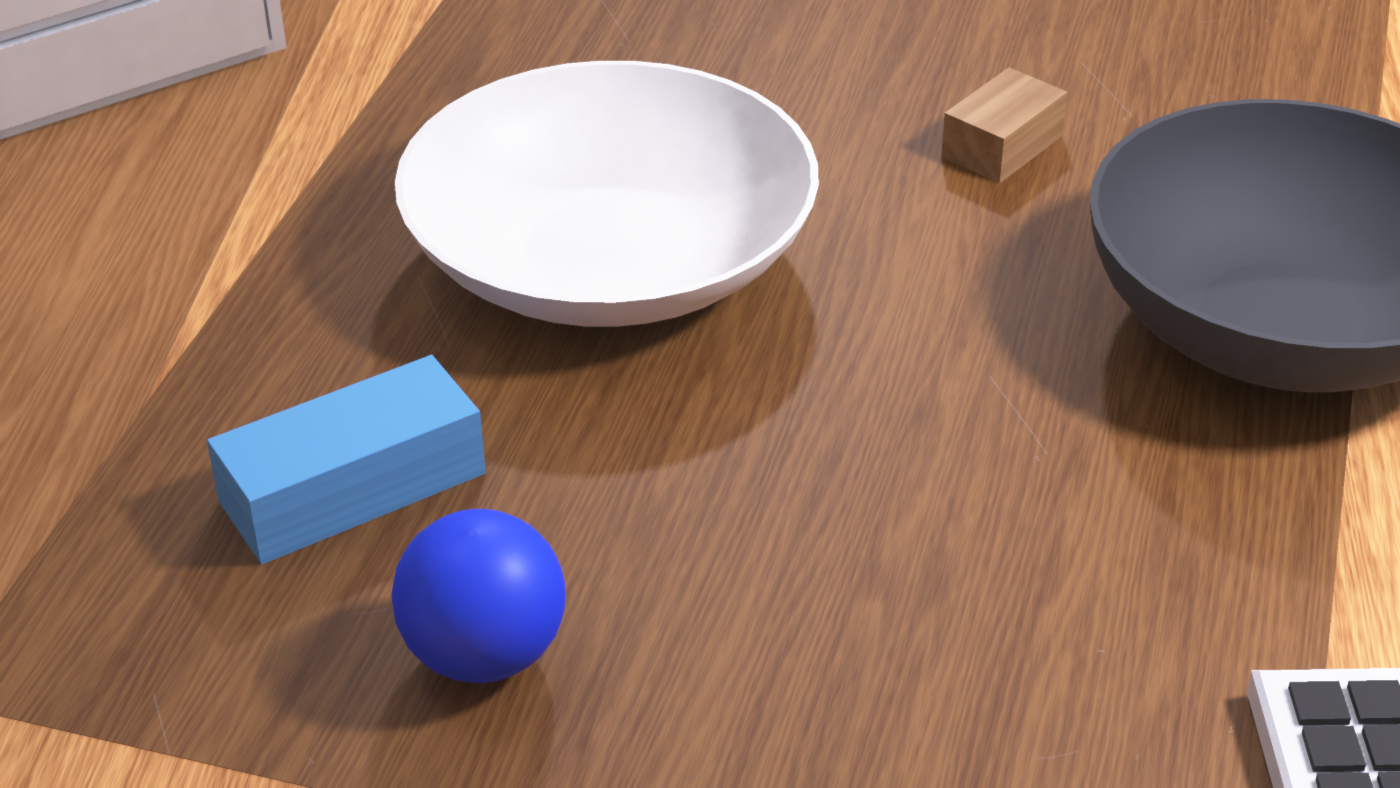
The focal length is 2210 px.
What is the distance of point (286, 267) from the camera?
909mm

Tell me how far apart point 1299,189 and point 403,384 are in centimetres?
38.1

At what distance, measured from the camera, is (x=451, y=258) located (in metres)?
0.883

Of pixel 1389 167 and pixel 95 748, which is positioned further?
pixel 1389 167

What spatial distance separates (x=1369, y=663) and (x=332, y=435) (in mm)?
365

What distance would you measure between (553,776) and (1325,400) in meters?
0.339

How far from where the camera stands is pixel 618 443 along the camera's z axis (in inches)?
32.48

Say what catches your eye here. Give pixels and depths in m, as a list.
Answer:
- block (1003,124): 0.946 m

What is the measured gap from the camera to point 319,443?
2.557 ft

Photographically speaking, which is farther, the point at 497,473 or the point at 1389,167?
the point at 1389,167

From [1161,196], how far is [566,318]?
0.253 metres

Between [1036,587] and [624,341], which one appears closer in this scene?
[1036,587]

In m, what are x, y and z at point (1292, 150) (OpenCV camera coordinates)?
(0.245, -0.101, 0.913)

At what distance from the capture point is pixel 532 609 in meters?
0.704

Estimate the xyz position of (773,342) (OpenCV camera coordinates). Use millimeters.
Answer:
(29, -20, 870)

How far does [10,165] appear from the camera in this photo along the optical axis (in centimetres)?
248.3

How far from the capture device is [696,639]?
74.8 cm

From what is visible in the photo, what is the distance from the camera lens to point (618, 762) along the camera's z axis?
70.7cm
